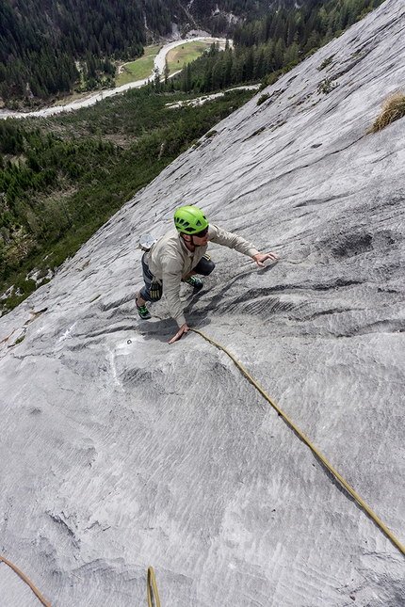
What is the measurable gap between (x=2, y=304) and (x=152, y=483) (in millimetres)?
25383

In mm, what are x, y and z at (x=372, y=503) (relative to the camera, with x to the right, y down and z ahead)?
(1629, 1922, 2785)

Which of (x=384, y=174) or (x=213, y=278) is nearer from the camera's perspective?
(x=384, y=174)

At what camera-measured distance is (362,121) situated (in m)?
8.39

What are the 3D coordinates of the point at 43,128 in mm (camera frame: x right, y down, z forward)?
(-37427, -41314, 68562)

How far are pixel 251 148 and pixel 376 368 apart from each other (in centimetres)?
1548

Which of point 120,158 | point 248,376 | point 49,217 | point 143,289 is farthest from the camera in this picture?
point 120,158

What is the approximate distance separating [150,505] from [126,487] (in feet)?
1.66

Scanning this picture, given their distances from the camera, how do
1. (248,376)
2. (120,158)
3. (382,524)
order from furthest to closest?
(120,158)
(248,376)
(382,524)

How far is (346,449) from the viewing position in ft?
10.5

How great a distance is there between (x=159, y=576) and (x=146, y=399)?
2.47 metres

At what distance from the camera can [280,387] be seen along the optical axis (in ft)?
13.5

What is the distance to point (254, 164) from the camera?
13.0 metres

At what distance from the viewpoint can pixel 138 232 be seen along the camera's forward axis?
54.2 feet

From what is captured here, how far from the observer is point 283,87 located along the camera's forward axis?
22.5 meters

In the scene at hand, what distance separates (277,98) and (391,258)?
22499mm

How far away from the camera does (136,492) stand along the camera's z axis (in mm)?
4000

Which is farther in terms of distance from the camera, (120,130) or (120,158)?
(120,130)

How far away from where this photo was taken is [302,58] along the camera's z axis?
31.5 metres

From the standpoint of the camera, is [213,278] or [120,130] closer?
[213,278]

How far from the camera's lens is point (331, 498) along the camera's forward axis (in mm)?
3000

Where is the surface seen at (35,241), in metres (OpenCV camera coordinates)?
(-20.92, -7.78, 36.38)

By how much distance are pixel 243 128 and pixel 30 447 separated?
23134 mm
